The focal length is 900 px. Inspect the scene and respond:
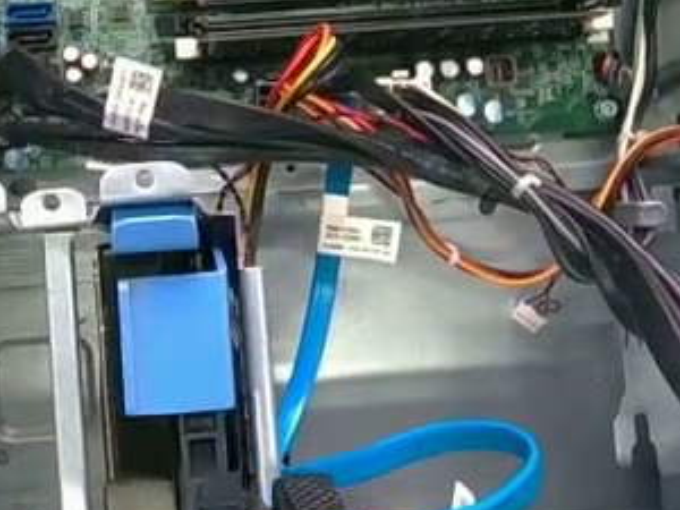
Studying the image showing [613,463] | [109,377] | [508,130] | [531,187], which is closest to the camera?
[109,377]

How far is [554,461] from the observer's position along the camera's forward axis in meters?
0.355

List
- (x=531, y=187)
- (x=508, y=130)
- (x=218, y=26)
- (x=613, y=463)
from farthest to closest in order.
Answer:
(x=613, y=463)
(x=508, y=130)
(x=218, y=26)
(x=531, y=187)

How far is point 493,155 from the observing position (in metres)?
0.264

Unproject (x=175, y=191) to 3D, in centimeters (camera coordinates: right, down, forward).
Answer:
(-3.1, -1.2, 16.9)

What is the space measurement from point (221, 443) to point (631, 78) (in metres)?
0.222

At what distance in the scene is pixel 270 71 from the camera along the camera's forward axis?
1.005ft

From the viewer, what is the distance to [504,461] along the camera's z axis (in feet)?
1.150

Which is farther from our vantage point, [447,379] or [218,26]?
[447,379]

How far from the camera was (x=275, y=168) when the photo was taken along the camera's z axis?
32.6cm

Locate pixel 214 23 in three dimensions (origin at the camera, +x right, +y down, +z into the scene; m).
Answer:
(-0.043, -0.079, 0.300)

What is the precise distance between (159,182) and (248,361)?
0.042 metres

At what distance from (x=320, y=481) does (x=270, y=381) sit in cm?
2.9

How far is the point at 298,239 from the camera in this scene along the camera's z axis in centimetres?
33.1

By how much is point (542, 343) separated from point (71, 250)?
22.1 cm

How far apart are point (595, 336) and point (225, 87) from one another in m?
0.166

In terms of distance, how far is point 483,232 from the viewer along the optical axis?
342 millimetres

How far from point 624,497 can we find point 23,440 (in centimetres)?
22.1

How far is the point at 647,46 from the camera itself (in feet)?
1.104

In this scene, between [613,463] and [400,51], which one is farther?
[613,463]

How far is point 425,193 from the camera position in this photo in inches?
13.27

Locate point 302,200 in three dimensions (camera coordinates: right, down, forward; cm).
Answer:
(-1.4, -2.0, 32.9)

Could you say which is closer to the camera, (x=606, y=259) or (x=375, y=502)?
(x=606, y=259)
